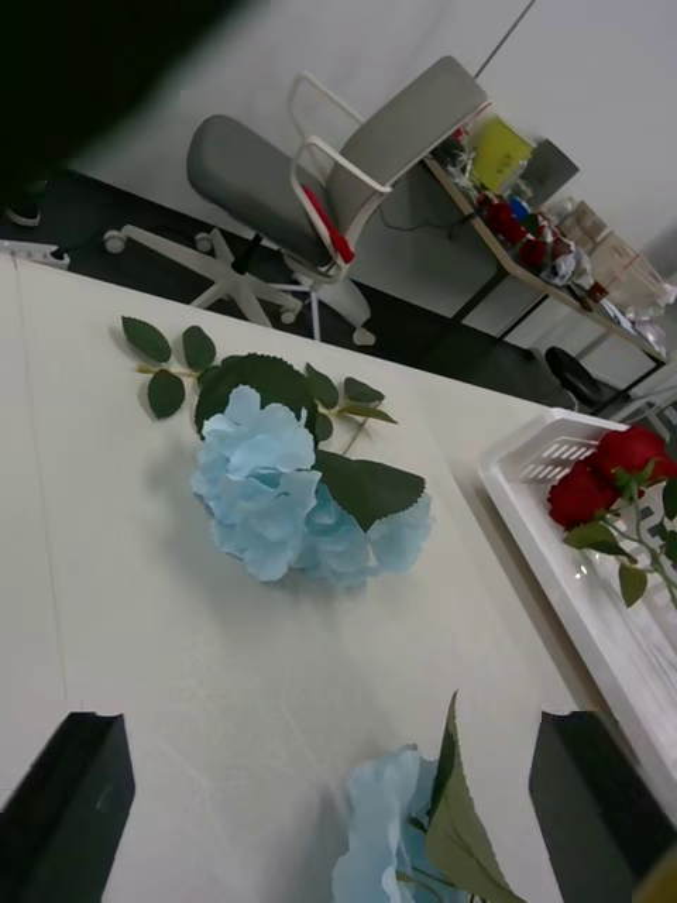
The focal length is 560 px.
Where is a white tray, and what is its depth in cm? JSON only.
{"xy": [635, 663], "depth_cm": 59.2}
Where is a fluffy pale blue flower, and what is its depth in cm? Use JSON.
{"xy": [380, 835], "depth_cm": 26.6}
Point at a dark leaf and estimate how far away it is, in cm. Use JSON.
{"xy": [141, 336], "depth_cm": 42.1}
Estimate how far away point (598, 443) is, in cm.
68.1
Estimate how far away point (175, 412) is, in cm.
41.2
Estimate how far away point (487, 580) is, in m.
0.534
